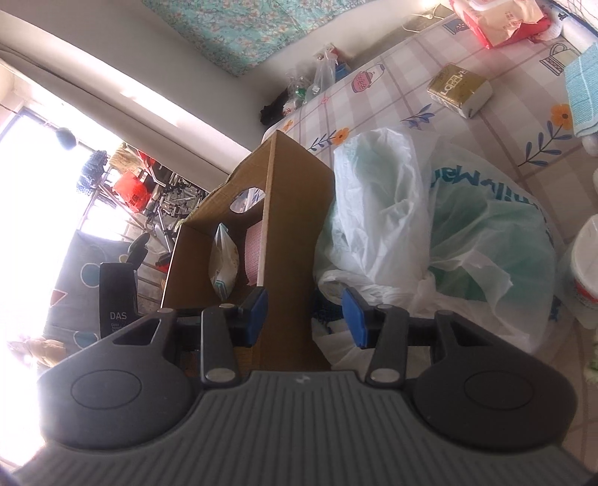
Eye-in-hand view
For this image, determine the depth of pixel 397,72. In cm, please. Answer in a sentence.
From the lens, pixel 397,72 is about 40.3 cm away.
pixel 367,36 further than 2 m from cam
No.
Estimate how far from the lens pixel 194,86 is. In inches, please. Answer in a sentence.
The camera sees pixel 194,86 at a depth of 58.4 in.
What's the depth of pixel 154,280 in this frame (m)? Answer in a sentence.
The distance from the camera to pixel 154,280 is 2.233 m.
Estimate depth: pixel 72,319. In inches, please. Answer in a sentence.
From the lens, pixel 72,319 is about 62.7 in away.
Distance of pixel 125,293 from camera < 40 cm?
Yes.
